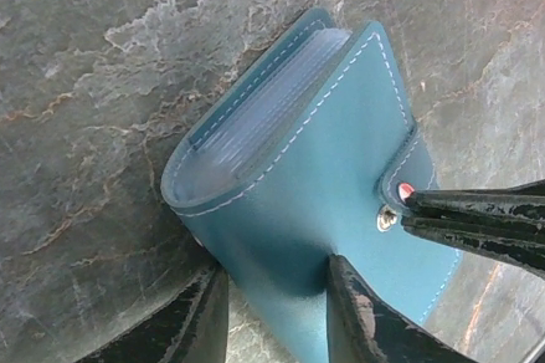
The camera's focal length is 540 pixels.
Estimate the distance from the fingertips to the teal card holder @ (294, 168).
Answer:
36 millimetres
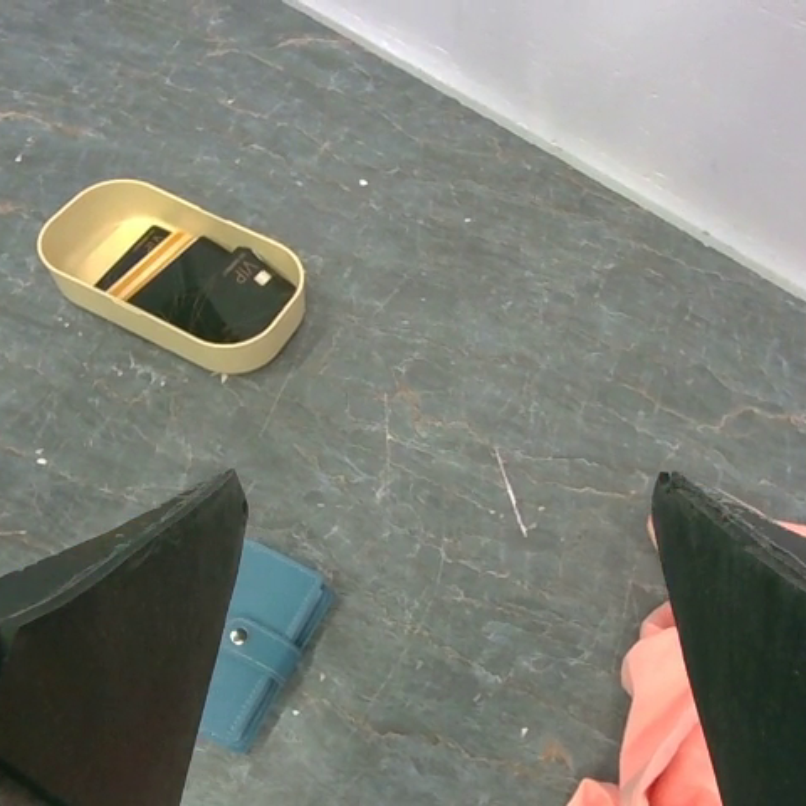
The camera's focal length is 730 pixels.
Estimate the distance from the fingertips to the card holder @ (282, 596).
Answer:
304 millimetres
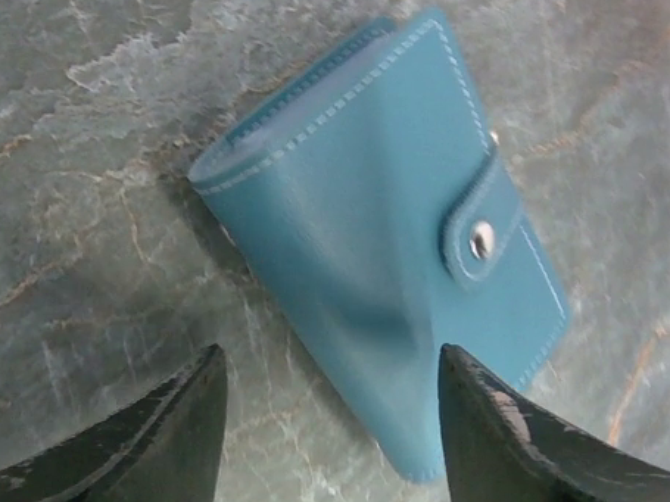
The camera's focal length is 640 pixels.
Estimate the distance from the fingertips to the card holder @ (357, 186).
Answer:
41 millimetres
